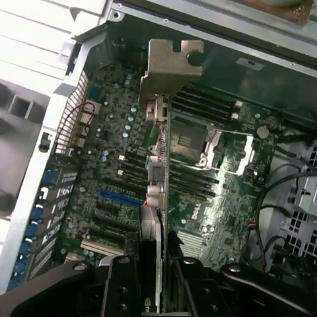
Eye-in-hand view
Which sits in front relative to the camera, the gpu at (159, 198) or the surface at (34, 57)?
I'd say the gpu at (159, 198).
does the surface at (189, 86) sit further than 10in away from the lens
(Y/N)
Y
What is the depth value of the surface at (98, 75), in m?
It's 0.376m away.
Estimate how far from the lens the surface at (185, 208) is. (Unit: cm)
Somewhere near 41.0cm.
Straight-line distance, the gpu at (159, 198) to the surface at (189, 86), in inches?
I'd say 11.8in.
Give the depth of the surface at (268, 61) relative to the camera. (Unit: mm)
It's 277mm away.
